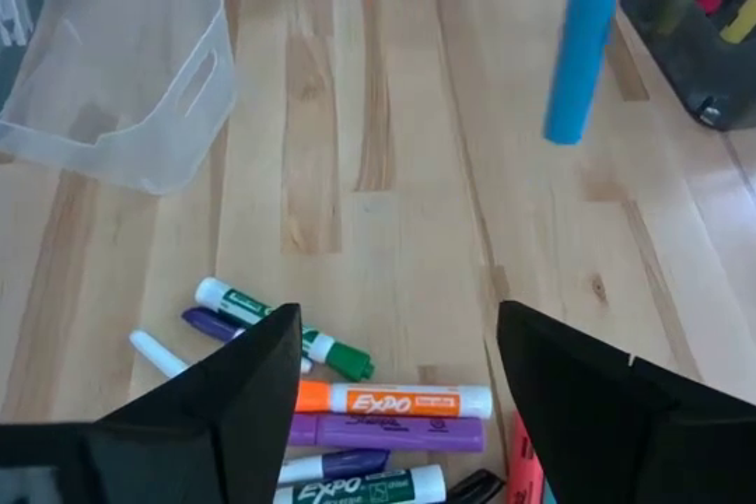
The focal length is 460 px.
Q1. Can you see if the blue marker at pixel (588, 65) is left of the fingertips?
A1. No

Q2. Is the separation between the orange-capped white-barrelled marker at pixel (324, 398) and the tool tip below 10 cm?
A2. No

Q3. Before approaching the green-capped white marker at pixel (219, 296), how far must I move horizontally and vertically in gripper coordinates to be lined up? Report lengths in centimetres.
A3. In the gripper's own frame, pointing the fingers straight at the green-capped white marker at pixel (219, 296) calls for a shift of 10.3 cm to the left and 7.2 cm down.

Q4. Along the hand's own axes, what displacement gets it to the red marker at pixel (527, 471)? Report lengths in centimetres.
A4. The hand-frame displacement from the fingertips to the red marker at pixel (527, 471) is 7.5 cm to the right, 14.1 cm down and 8.9 cm forward.

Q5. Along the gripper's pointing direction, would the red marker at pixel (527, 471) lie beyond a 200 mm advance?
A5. No

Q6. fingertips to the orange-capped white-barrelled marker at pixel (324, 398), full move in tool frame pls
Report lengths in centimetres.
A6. Go 3.5 cm to the left, 11.5 cm down and 11.7 cm forward.

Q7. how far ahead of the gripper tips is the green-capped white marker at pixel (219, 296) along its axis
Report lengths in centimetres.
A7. 16.0 cm along the approach axis.

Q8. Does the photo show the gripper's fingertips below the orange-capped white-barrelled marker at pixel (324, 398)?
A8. No.

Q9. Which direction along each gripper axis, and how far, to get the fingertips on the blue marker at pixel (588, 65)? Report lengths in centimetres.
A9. Measured from the fingertips in the tool frame, the blue marker at pixel (588, 65) lies 7.7 cm to the right, 6.1 cm up and 9.7 cm forward.

